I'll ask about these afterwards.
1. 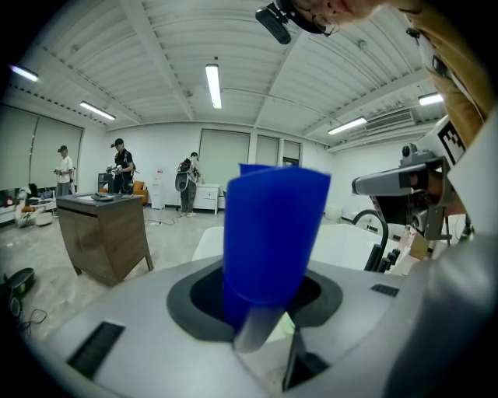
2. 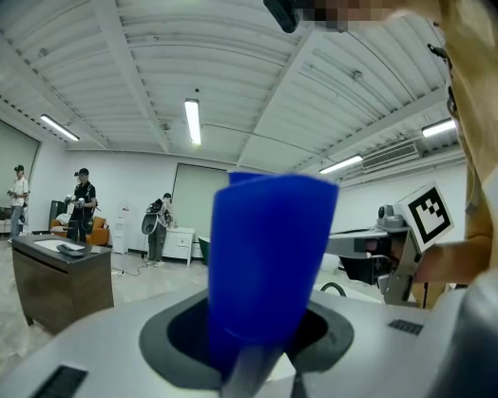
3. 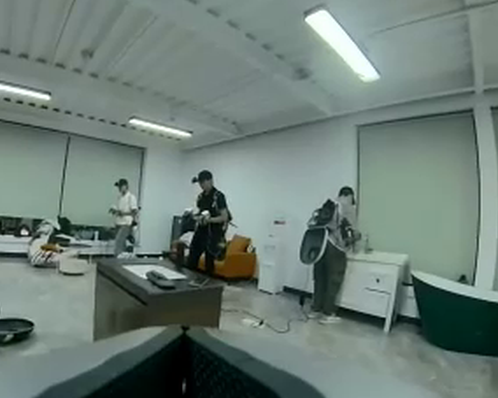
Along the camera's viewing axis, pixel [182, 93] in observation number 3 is 360 centimeters out.
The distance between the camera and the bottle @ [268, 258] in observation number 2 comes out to 6 centimeters.
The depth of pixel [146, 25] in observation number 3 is 206 centimeters.
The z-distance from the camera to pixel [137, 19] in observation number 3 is 201 centimeters.
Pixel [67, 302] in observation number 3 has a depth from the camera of 233 centimeters.
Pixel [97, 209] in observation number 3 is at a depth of 470 centimeters.
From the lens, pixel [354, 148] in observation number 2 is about 261 centimeters away.
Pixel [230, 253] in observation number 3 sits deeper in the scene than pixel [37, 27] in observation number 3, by 238 centimeters.
